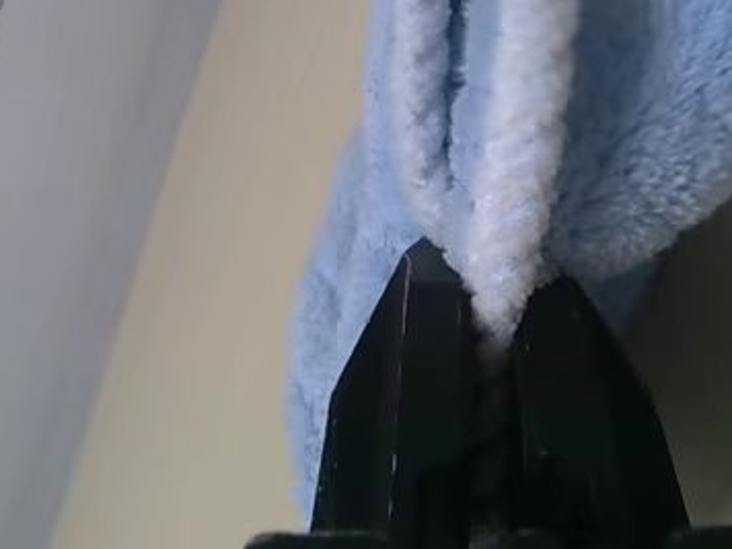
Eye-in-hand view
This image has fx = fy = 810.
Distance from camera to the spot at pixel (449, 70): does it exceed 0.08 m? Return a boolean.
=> true
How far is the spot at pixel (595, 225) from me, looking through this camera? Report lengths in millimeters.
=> 111 mm
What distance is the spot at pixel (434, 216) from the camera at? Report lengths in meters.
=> 0.111 m
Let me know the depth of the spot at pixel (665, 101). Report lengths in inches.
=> 4.1 in
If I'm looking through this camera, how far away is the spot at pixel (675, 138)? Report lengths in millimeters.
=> 104 mm
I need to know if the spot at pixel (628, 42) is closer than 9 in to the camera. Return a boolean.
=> true
